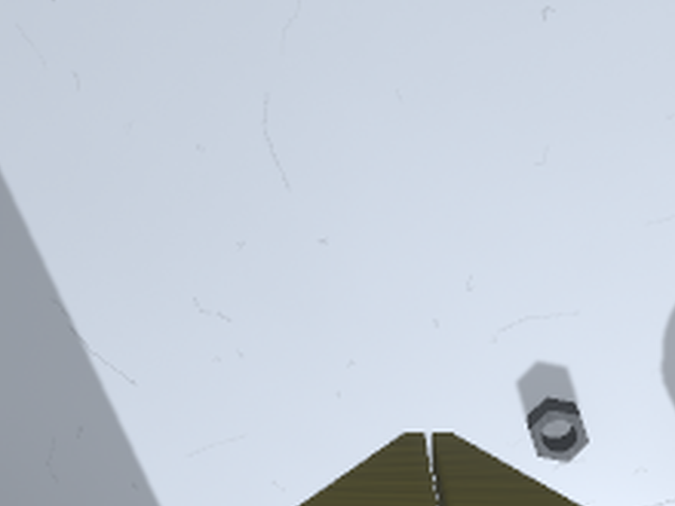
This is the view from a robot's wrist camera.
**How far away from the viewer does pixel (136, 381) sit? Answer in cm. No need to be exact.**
19 centimeters.

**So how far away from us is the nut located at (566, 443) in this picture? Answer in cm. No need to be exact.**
It's 18 centimeters away.

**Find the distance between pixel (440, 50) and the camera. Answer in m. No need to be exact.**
0.16 meters, roughly.

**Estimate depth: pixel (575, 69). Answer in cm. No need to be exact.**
About 16 centimeters from the camera.

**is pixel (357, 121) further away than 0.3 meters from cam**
no

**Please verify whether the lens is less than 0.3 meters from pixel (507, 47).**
yes

